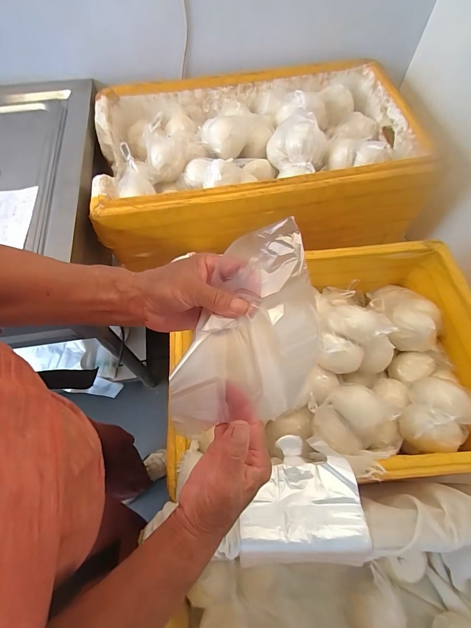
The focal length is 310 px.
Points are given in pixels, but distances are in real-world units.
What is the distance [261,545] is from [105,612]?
0.22 m

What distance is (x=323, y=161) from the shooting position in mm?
737

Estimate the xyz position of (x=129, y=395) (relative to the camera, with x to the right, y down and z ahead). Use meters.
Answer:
(-0.390, 0.302, 1.147)

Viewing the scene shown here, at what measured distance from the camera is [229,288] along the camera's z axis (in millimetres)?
286

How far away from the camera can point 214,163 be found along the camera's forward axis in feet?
2.17

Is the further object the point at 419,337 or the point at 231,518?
the point at 419,337

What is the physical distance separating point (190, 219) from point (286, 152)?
0.897 ft

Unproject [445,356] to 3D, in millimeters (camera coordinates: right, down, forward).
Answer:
(412, 83, 611)

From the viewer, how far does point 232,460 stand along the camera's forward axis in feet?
0.81

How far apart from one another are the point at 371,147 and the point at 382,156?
0.104ft

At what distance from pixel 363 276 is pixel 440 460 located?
0.38m

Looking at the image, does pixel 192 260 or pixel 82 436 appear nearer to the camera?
pixel 192 260

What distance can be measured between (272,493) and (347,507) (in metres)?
0.10

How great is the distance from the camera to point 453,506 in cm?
43.5

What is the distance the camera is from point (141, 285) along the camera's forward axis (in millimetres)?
279

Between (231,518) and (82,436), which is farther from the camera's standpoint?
(82,436)

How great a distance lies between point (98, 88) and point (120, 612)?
101.5cm

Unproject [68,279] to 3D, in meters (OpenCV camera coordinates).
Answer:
(-0.158, -0.033, 0.295)

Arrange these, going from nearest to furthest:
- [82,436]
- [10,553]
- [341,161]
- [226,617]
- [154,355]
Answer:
[10,553]
[82,436]
[226,617]
[341,161]
[154,355]

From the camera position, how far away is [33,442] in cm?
27.1

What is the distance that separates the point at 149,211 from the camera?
0.62 meters

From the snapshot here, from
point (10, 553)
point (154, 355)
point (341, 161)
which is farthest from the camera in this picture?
point (154, 355)

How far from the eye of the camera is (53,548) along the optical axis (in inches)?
10.39
